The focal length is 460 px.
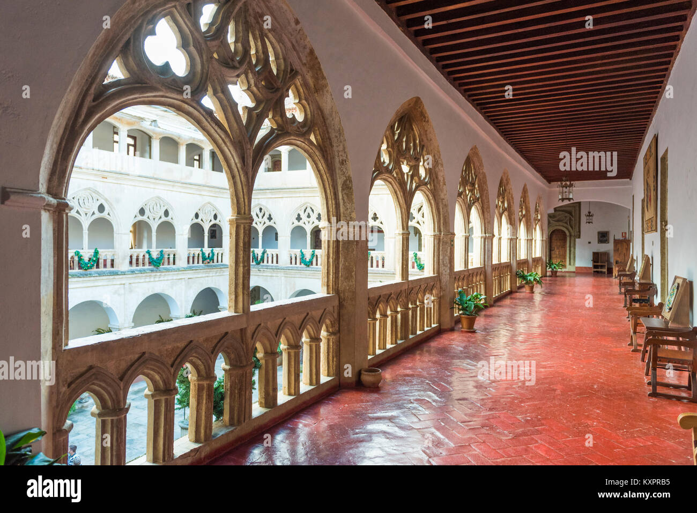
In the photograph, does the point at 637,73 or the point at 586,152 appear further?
the point at 586,152

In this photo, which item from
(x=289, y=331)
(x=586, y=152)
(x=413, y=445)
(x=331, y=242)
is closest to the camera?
(x=413, y=445)

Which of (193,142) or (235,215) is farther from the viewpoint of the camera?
(193,142)

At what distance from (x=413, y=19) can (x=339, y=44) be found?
1660mm

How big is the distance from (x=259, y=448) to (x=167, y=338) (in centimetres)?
113

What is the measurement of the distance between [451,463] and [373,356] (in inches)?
96.0

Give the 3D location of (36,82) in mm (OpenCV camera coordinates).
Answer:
(-1396, -779, 2072)

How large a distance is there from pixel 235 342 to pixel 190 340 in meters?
0.46

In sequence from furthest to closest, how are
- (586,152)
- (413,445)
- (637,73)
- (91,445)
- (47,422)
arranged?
(586,152)
(91,445)
(637,73)
(413,445)
(47,422)

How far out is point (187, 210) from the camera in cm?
1884

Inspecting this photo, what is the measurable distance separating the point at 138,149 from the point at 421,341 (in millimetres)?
17342

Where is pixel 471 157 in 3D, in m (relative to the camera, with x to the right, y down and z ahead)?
(2.63, -2.13, 9.96)

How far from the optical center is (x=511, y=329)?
8.15 m

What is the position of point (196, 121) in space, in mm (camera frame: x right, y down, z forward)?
(-1064, -942, 3246)

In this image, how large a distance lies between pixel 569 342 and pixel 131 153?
1845 cm

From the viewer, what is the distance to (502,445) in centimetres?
343

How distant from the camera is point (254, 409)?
3.84m

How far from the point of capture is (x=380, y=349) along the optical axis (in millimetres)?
5922

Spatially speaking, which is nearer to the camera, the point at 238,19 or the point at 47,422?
the point at 47,422

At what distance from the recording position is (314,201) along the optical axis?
19.6m

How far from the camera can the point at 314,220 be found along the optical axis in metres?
19.7

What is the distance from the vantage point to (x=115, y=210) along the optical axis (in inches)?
632

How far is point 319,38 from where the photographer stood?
425 centimetres
